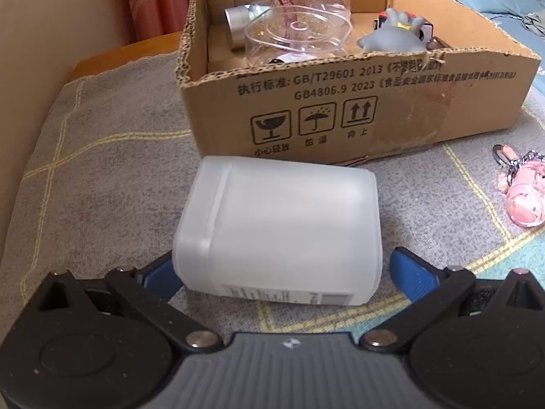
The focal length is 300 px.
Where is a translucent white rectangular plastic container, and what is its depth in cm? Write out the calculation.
Pixel: (282, 229)
Edges: (179, 221), (381, 241)
Span in the image = √((381 - 179)² + (241 - 221)²) = 203 px
Actual span ≈ 8.2 cm
Depth = focal length × actual span / span in the image = 300 × 8.2 / 203 = 12.1 cm
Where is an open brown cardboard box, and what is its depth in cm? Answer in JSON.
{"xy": [356, 107], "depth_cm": 15.3}
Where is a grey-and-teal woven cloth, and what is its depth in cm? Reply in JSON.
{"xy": [103, 180], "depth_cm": 17.9}
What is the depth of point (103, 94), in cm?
24.7
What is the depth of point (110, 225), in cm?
15.8
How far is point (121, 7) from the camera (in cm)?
50.7
